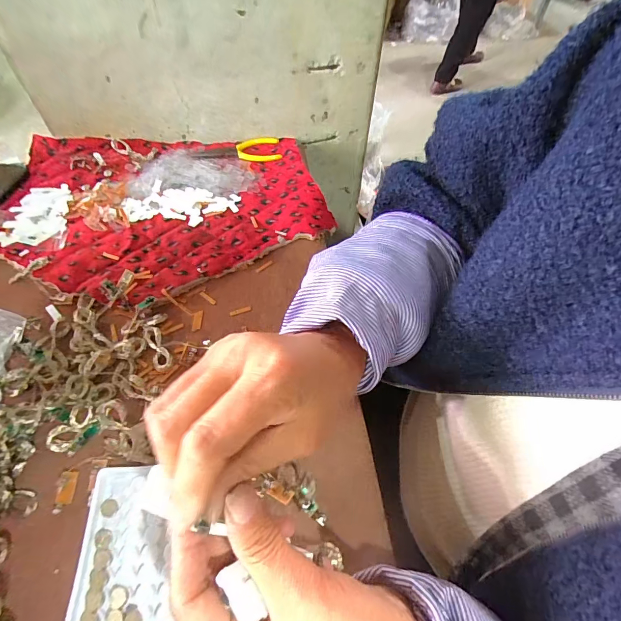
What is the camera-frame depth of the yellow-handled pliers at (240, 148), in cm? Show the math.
Opposite edges: (186, 153), (280, 141)
Actual span parallel to the image plane ~ 13.5 cm
Span in pixels = sqrt((280 - 186)**2 + (153 - 141)**2) = 95 px
Focal length ~ 370 px
Distance = focal length * actual span / span in pixels = 370 * 13.5 / 95 = 52.6 cm
